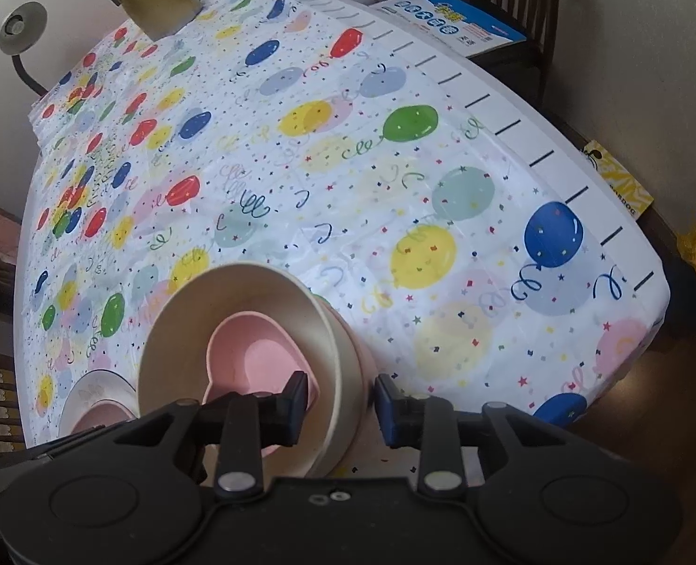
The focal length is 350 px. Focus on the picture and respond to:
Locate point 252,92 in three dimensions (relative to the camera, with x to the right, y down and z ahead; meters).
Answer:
(-0.106, -0.216, 0.343)

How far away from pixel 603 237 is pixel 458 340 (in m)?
0.124

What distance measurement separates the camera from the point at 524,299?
0.194m

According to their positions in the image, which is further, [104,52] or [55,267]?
[104,52]

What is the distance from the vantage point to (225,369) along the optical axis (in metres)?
0.165

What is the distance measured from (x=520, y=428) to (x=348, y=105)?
29.3 cm

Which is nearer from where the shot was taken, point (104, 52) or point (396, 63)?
point (396, 63)

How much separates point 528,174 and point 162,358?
0.252m

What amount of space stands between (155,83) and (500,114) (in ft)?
1.781

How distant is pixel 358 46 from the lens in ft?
1.010

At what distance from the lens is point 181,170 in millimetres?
336

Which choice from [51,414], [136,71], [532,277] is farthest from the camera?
[136,71]

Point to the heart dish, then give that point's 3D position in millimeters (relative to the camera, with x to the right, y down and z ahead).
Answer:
(254, 355), at (-47, 36, 168)

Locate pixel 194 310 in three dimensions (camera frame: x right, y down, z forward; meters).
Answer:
(-0.074, 0.013, 0.157)

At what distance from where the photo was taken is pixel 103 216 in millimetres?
375

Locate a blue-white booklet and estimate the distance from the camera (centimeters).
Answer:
(456, 22), 68.2 centimeters

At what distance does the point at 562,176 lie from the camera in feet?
0.680

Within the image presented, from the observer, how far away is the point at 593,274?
0.180 meters

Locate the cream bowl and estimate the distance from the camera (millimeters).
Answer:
(236,308), 166 millimeters

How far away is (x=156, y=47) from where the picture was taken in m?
0.517
